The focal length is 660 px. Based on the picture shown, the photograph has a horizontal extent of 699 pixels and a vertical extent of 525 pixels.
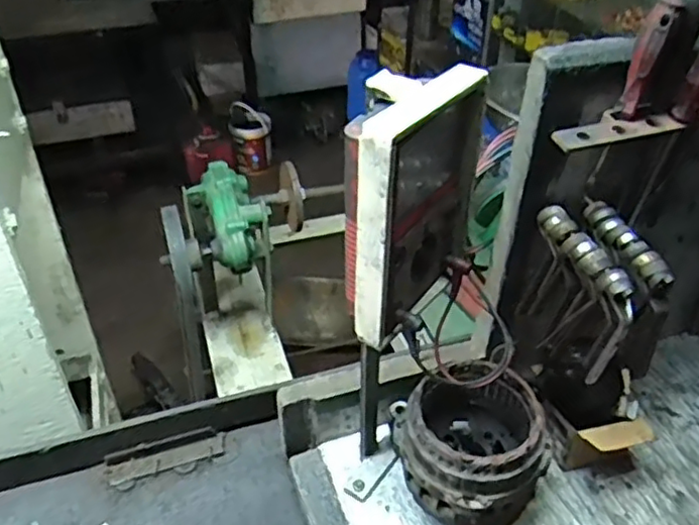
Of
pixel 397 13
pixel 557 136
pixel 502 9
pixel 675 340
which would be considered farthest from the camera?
pixel 397 13

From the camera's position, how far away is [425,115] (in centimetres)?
39.6

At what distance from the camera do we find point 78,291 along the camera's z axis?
1.06 metres

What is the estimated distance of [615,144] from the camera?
0.53 m

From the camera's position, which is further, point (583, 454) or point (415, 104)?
point (583, 454)

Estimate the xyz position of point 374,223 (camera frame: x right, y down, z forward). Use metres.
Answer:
(0.016, -0.025, 0.418)

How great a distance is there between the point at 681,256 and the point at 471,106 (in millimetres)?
409

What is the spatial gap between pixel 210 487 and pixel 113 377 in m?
1.27

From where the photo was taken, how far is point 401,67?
1643 mm

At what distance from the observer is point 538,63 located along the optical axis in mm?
499

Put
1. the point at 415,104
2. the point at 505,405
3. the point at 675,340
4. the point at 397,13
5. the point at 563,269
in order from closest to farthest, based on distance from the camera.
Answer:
the point at 415,104, the point at 563,269, the point at 505,405, the point at 675,340, the point at 397,13

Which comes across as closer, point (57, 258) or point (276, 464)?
point (276, 464)

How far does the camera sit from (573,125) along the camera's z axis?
1.745 feet

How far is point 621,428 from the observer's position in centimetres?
63.8

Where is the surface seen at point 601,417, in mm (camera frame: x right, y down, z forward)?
(250, 153, 647)

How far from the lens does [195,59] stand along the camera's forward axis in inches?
108.74

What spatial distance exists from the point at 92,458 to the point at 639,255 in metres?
0.56

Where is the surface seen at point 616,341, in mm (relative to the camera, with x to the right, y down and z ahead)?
(214, 63, 523)

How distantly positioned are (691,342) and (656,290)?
0.35 m

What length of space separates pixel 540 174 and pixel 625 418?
0.874ft

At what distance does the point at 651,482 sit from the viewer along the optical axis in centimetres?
66.6

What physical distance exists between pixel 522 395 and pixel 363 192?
30.1 centimetres
